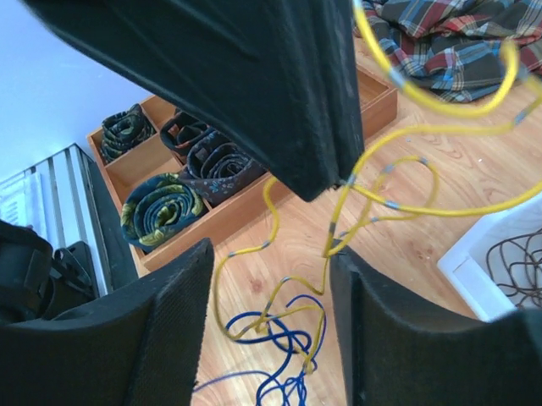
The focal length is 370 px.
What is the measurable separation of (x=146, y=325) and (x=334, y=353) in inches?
11.03

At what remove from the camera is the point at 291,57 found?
6.6cm

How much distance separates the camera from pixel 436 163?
40.4 cm

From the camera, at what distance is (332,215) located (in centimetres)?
40.5

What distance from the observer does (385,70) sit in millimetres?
473

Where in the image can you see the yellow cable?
(449, 109)

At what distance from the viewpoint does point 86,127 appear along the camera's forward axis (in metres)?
0.60

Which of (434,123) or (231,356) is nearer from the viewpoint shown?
(231,356)

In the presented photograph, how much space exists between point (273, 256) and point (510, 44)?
38.3 centimetres

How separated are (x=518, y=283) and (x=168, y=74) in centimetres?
34.3

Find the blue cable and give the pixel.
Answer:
(279, 342)

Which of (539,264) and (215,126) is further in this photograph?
(539,264)

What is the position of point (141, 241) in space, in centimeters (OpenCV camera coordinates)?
(-12.8, 3.8, 36.9)

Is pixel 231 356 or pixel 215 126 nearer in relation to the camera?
pixel 215 126

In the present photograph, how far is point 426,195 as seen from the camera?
386mm

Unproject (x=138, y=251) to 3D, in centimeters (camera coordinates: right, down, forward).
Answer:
(-13.8, 5.1, 38.7)

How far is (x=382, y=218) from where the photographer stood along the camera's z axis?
38.3cm

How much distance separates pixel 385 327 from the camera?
0.230 ft

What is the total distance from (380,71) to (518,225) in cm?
30.8
